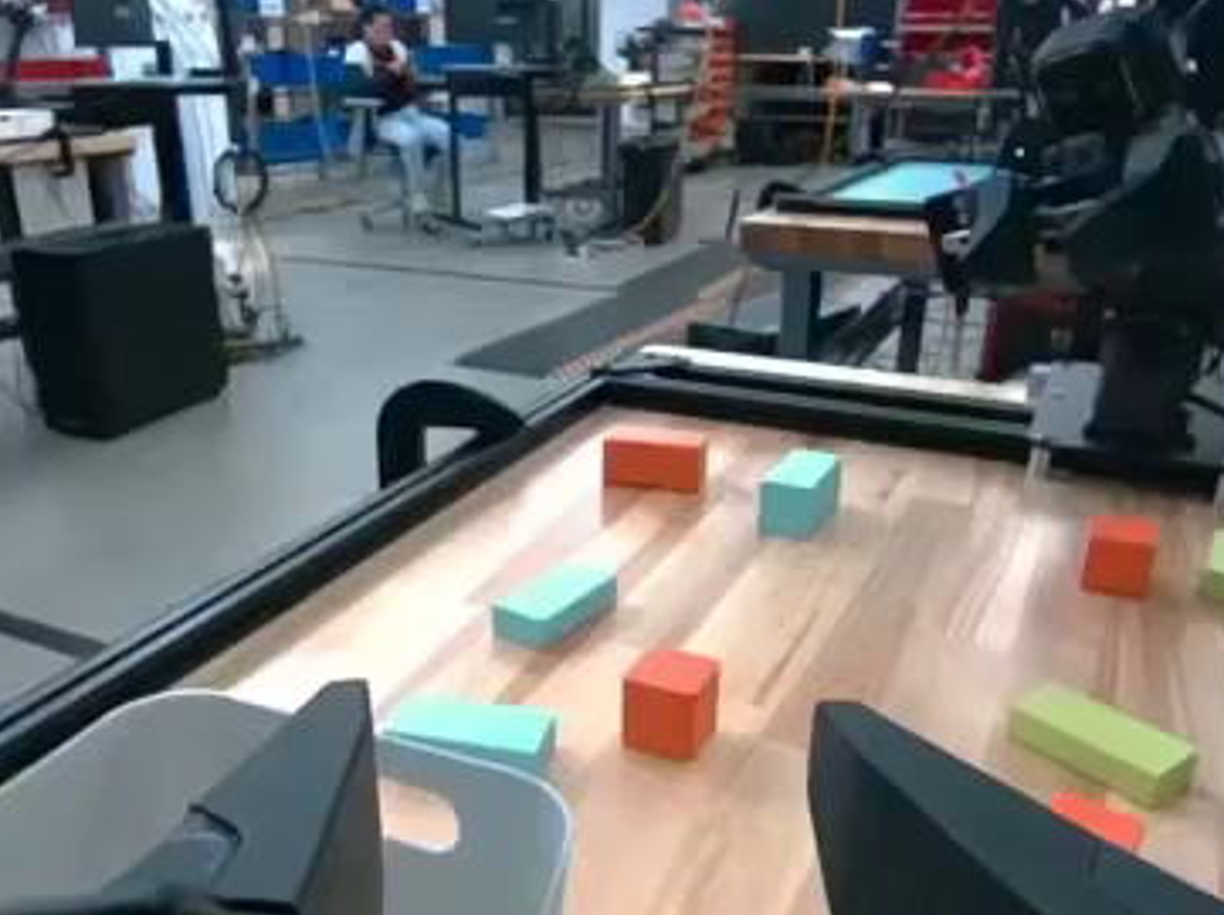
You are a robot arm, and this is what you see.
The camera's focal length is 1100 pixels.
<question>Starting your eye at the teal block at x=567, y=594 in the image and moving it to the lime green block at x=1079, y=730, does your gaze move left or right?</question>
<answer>right</answer>
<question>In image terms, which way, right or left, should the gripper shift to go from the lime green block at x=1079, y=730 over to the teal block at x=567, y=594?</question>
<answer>left</answer>
